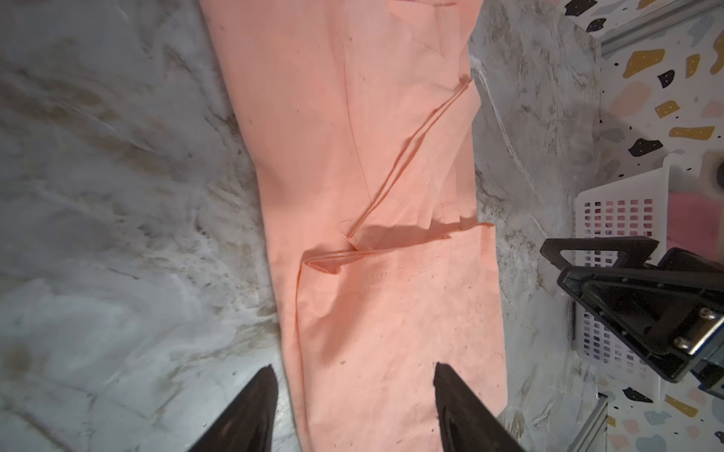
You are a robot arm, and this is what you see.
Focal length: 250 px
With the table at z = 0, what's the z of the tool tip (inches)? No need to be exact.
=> 4
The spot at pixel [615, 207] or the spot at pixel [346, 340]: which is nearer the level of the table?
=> spot at pixel [346, 340]
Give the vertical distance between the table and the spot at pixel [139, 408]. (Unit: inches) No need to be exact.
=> 0
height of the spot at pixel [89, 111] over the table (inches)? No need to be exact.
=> 0
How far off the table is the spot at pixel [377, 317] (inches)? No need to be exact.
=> 1
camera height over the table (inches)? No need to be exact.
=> 7
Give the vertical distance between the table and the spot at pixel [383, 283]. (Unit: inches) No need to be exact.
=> 1
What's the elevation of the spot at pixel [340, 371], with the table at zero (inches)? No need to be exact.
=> 1
